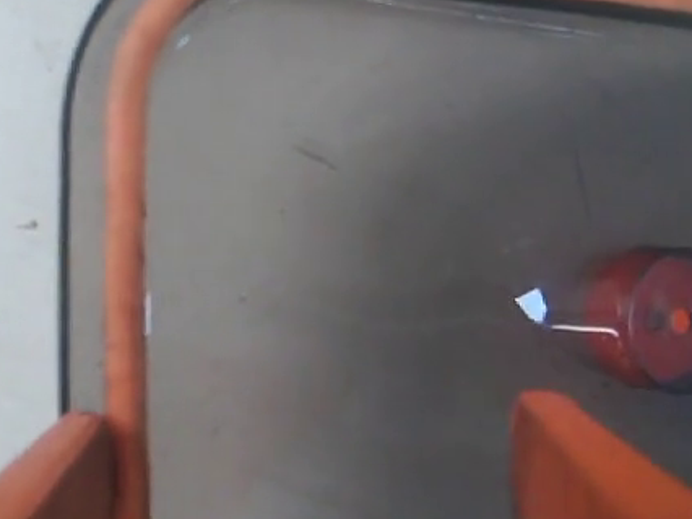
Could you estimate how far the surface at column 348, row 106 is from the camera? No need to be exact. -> Roughly 20 cm
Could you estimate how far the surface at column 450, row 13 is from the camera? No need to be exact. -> Roughly 21 cm
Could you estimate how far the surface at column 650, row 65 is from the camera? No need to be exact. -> Roughly 22 cm
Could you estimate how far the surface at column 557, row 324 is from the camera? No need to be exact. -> Roughly 21 cm
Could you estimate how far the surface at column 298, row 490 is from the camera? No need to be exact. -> Roughly 21 cm
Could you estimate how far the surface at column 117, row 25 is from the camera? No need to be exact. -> Roughly 20 cm
